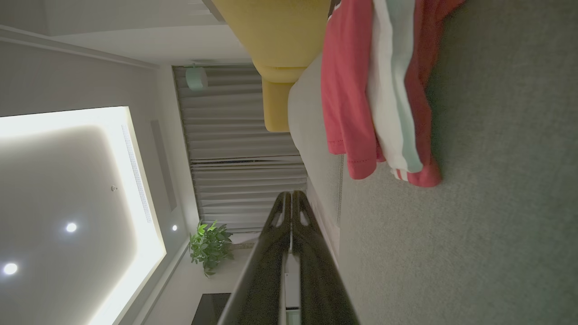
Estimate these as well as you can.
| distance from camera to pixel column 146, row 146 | 318.7 cm |
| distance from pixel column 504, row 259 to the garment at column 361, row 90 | 13.2 cm |
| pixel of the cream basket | Cream basket not found |
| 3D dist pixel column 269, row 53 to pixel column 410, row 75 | 99.6 cm |
